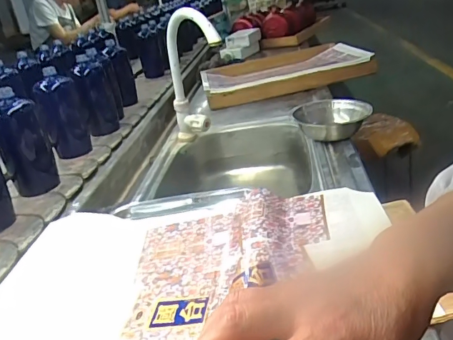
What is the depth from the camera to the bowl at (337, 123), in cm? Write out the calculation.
Opposite edges: (291, 116), (373, 111)
True span parallel to the image plane ≈ 16.6 cm
Span in the image = √((373 - 291)² + (116 - 111)²) = 82 px
Focal length ≈ 430 px
Depth = focal length · true span / span in the image = 430 · 16.6 / 82 = 87.0 cm
